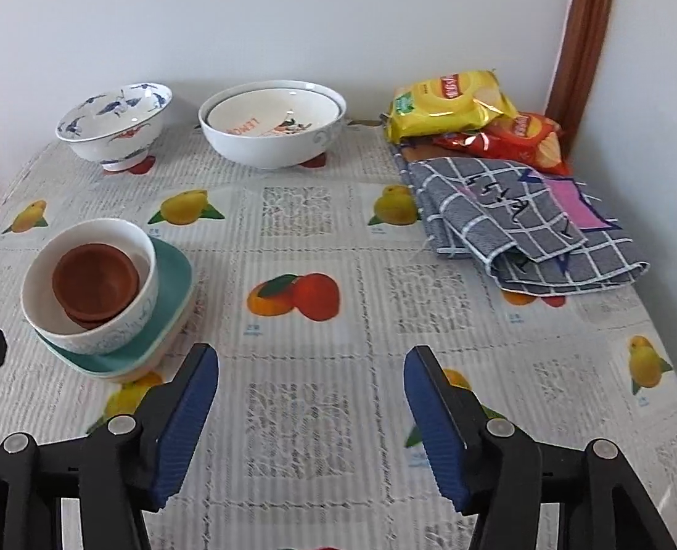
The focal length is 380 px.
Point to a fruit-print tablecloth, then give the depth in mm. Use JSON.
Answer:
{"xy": [304, 230], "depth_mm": 403}

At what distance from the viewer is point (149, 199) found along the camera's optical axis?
1.379ft

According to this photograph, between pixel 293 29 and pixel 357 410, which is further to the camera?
pixel 293 29

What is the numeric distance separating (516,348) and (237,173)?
0.39m

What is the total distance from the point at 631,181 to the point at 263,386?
624 millimetres

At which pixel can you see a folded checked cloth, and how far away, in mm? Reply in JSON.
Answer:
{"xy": [520, 224], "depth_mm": 390}

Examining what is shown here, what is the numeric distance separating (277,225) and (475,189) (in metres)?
0.23

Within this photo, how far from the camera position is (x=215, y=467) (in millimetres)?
238

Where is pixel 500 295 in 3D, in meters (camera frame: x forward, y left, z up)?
(0.356, -0.163, -0.021)

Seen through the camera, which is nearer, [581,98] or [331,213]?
[331,213]

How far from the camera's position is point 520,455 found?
0.226ft

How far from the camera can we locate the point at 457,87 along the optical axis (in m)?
0.47

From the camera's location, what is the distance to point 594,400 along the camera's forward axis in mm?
282

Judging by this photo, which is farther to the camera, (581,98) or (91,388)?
(581,98)

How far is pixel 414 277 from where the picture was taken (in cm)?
36.8

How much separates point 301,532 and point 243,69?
598 mm

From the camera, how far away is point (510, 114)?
434 millimetres

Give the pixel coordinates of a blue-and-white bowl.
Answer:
(114, 125)

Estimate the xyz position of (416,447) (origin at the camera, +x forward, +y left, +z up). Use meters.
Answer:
(0.258, -0.059, -0.128)

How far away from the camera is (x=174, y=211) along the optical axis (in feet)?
1.31
